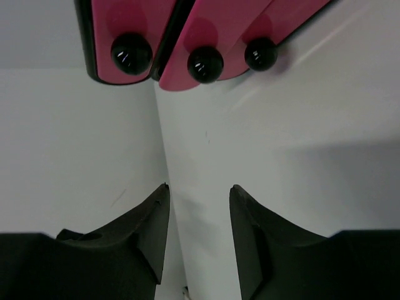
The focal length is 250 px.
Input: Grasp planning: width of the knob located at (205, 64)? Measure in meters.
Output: 0.029 m
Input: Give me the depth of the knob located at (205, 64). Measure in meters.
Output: 0.197 m
